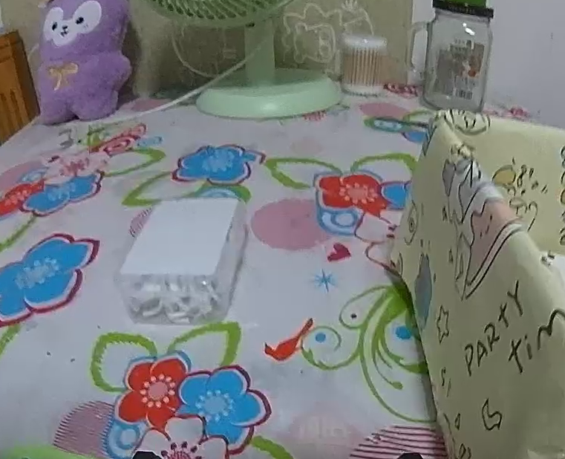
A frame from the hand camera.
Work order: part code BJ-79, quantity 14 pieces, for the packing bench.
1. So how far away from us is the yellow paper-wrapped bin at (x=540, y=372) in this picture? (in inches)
It's roughly 3.5 inches from the lens.
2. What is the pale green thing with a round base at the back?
It is a fan.
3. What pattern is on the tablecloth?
It has a colourful print of mostly red and blue flowers with green leaves.
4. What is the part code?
BJ-79
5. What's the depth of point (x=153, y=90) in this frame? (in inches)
It's roughly 25.1 inches from the lens.
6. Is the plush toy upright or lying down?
The plush toy is upright.
